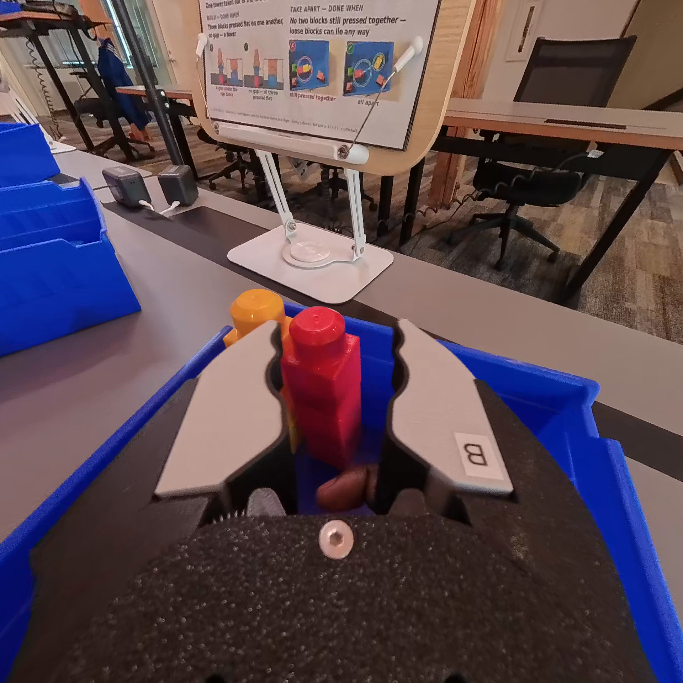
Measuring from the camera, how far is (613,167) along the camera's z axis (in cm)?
103.5

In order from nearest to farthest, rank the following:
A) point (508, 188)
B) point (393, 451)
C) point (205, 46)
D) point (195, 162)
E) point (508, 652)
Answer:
point (508, 652)
point (393, 451)
point (205, 46)
point (508, 188)
point (195, 162)

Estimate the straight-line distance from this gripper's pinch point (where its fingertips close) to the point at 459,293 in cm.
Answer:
29.4

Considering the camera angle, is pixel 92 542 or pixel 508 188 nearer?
pixel 92 542

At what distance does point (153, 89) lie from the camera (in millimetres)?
640

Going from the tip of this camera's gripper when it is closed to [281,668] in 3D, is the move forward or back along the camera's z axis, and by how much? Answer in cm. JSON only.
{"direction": "back", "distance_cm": 10.7}

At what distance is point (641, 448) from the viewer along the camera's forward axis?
0.766ft

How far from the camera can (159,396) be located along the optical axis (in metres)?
0.146

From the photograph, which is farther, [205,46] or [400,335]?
[205,46]

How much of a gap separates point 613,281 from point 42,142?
251.5cm

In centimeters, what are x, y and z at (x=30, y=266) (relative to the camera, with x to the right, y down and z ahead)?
(-28.3, -6.8, 26.0)

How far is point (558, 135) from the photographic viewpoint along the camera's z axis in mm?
1033

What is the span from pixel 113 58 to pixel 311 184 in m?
2.673

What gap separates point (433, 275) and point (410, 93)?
0.730 feet

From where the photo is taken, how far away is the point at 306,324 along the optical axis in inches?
5.42

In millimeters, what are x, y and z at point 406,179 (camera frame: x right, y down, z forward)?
(690, -1736, 3063)

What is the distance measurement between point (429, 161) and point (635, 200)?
2.851 m

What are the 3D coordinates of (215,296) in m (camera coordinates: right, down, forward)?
(-0.165, -0.059, 0.376)

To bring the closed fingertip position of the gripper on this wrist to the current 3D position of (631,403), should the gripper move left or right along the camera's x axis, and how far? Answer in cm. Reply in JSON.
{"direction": "right", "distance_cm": 26.8}

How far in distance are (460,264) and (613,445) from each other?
6.139 ft

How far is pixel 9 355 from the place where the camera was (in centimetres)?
29.8

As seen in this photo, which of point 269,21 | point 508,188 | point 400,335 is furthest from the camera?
point 508,188

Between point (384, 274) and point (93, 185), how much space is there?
753 millimetres

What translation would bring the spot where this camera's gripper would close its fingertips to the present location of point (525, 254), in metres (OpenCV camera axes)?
(1.223, -0.565, 1.753)

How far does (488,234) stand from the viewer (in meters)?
2.099

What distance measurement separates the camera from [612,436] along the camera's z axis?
240mm

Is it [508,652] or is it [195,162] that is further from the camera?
[195,162]
